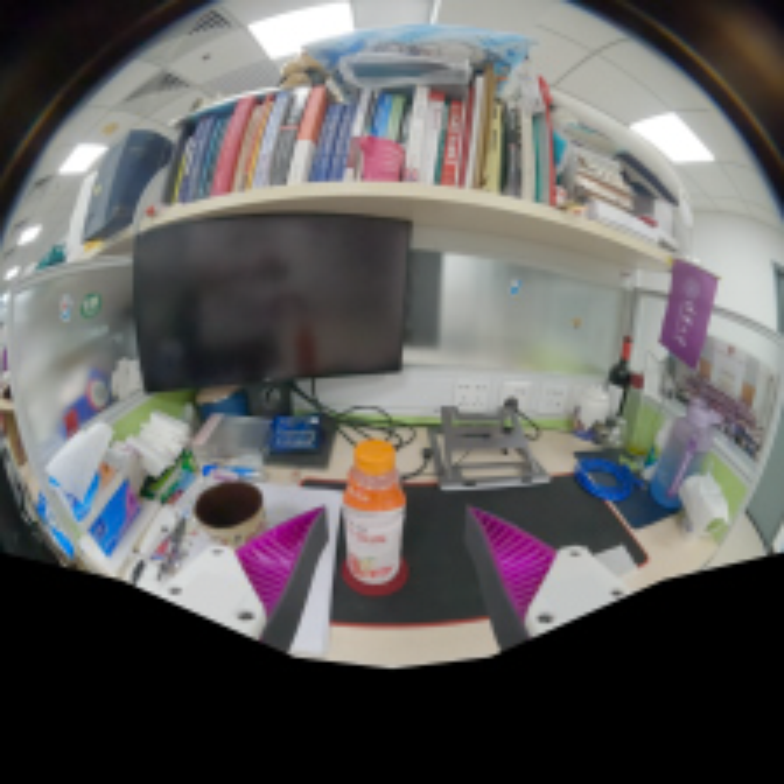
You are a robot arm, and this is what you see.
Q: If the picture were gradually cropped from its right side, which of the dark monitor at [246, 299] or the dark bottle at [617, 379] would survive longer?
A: the dark monitor
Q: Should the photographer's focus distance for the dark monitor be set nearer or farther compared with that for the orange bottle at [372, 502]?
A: farther
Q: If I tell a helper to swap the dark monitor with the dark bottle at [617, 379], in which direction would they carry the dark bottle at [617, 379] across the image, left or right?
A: left
